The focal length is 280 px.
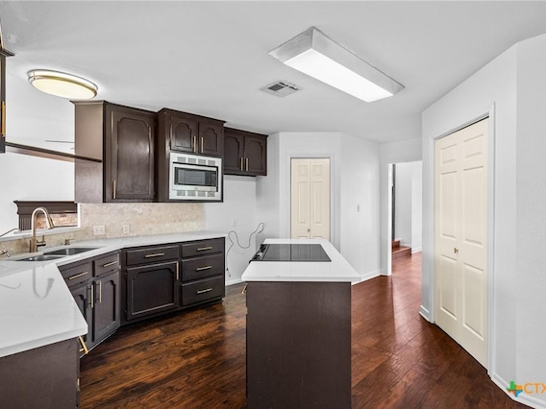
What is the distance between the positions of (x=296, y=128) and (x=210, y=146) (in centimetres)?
126

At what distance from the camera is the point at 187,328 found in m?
2.92

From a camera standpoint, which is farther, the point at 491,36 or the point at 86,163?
the point at 86,163

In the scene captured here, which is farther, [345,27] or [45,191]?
[45,191]

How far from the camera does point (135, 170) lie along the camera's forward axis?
10.4 ft

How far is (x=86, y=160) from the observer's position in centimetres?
299

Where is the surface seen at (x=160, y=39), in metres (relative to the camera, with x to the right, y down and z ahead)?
(-0.74, -1.09, 1.85)

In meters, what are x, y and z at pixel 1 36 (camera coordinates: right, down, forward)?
(-1.68, -1.04, 1.76)

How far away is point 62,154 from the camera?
2589mm

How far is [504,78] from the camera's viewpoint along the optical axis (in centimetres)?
193

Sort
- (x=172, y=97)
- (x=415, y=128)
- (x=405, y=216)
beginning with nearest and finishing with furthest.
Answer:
(x=172, y=97)
(x=415, y=128)
(x=405, y=216)

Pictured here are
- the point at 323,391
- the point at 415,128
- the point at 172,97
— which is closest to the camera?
the point at 323,391

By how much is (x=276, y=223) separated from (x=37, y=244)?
2763mm

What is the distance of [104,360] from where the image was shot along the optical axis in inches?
93.1

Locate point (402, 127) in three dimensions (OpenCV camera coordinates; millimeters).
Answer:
(1831, -1094, 3871)

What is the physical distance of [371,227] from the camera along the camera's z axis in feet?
15.7

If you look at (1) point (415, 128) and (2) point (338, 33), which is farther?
(1) point (415, 128)

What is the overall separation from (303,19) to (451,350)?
2888 millimetres

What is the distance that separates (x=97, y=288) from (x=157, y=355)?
0.82 meters

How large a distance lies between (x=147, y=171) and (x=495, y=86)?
3376 mm

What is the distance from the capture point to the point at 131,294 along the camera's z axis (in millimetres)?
2936

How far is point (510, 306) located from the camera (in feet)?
6.15

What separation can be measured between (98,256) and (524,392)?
11.3 feet
